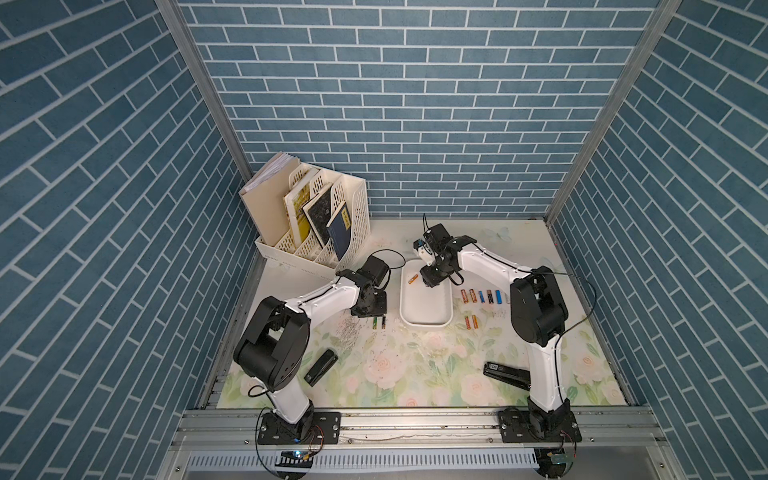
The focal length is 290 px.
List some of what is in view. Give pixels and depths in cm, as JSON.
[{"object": "black cover book", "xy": [317, 212], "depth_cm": 99.3}, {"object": "yellow cover book", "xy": [294, 201], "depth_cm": 91.6}, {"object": "beige paper folder", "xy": [262, 195], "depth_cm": 90.4}, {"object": "aluminium base rail", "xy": [211, 430], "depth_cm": 76.3}, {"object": "dark blue book", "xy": [339, 231], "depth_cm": 99.6}]
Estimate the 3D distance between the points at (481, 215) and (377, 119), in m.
0.606
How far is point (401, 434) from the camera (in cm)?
74.6
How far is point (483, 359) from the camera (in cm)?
87.4
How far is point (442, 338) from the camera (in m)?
0.906
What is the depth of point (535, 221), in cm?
125.0
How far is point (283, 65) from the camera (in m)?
0.821
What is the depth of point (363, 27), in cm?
75.4
